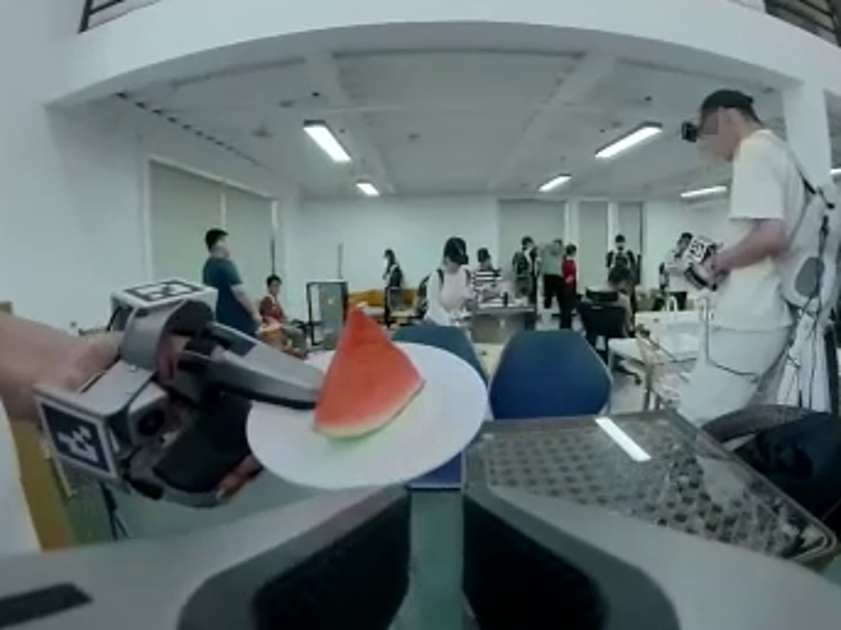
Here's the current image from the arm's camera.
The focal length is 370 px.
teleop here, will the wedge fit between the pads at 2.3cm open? no
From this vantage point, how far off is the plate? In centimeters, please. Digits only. 22.0
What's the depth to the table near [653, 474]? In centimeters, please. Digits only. 71.9
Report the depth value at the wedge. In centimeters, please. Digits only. 21.7
